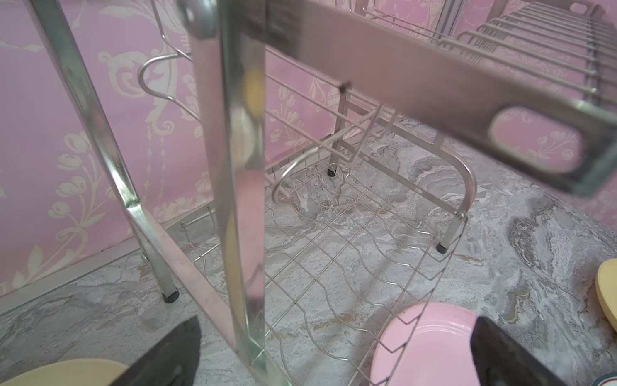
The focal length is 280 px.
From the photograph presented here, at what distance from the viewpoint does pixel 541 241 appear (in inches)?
18.25

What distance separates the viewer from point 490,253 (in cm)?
43.7

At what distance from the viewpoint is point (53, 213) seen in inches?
13.58

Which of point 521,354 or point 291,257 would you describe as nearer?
point 521,354

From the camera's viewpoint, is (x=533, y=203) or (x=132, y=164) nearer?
(x=132, y=164)

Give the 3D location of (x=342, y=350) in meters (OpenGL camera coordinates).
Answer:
(0.041, -0.165, -0.327)

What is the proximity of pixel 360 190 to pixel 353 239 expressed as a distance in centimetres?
11.0

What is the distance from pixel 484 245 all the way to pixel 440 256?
9.3 cm

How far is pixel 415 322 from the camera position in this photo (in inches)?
13.09

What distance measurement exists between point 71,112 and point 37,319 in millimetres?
205

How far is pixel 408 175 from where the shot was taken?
556 mm

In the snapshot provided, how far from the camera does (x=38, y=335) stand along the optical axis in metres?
0.321

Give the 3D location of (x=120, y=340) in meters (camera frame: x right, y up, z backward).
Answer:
(-0.191, -0.141, -0.322)

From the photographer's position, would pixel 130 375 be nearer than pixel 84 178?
Yes

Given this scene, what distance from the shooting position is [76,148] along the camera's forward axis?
0.320m

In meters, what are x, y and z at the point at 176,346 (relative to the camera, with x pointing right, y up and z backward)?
(-0.036, -0.040, -0.087)

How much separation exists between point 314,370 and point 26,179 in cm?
34.5

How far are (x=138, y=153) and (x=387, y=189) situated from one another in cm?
39.4

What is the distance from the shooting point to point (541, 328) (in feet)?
1.177

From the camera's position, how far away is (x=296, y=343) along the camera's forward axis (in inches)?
12.95

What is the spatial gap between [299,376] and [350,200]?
0.264 metres

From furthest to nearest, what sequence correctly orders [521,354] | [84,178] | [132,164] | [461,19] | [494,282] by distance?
[461,19] → [494,282] → [132,164] → [84,178] → [521,354]

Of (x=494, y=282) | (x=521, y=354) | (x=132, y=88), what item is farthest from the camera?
(x=494, y=282)
